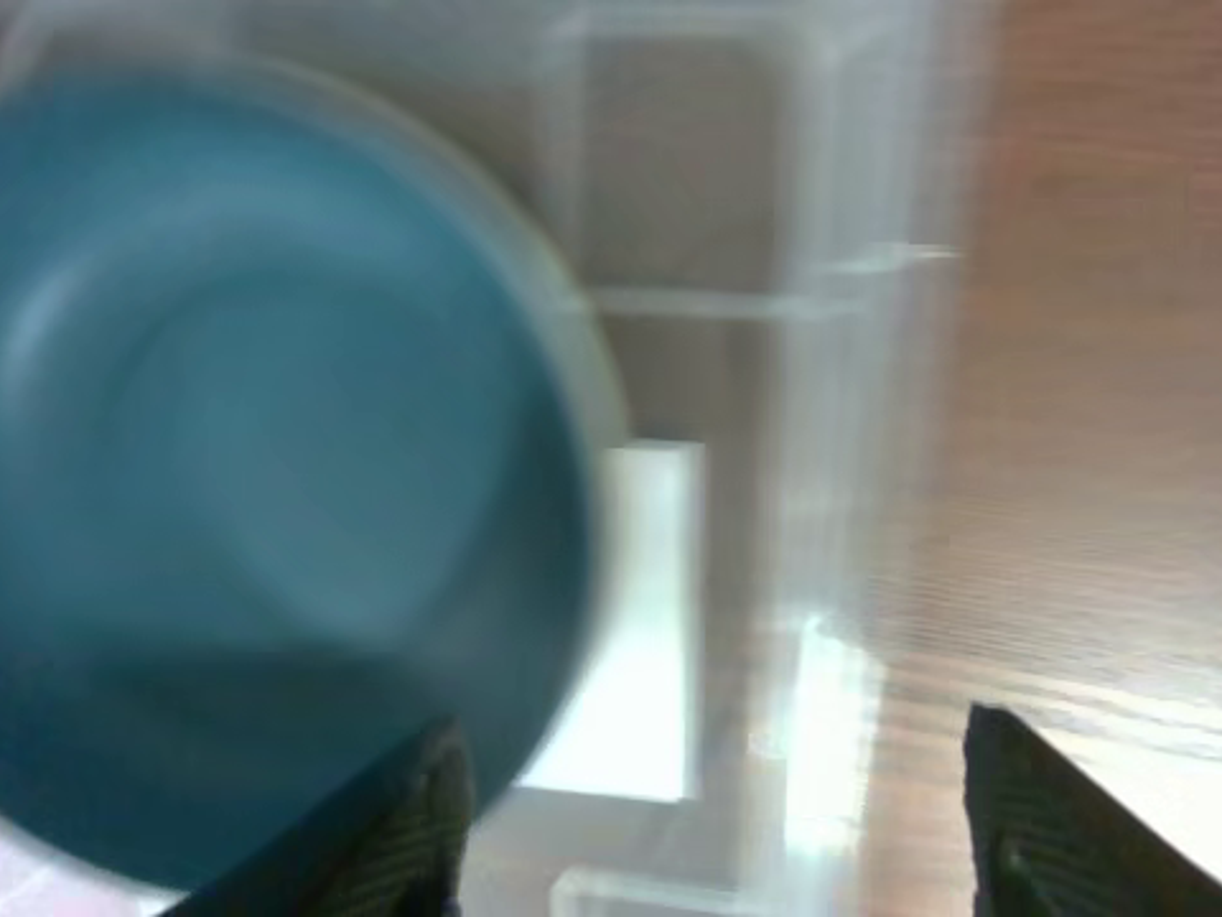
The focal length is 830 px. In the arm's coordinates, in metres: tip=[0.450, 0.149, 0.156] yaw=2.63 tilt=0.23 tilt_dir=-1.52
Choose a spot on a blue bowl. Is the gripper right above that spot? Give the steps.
Blue bowl: pixel (243, 495)
Where the gripper would land: (768, 451)
Error right in the picture ~ -0.160 m
Error up in the picture ~ -0.014 m
Picture right, in the arm's axes = (cos(yaw), sin(yaw)) = (cos(2.63), sin(2.63)) = (-0.872, 0.490)
Picture up, in the arm's axes = (-sin(yaw), cos(yaw)) = (-0.490, -0.872)
Move = error right * picture right + error up * picture up = -0.160 * (-0.872, 0.490) + (-0.014) * (-0.490, -0.872) = (0.146, -0.066) m
Target = tip + move = (0.450, 0.149) + (0.146, -0.066) = (0.596, 0.083) m
Distance to move = sqrt(0.146**2 + (-0.066)**2) = 0.160 m
Lined up (within 0.02 m)? 0.160 >= 0.02, so no
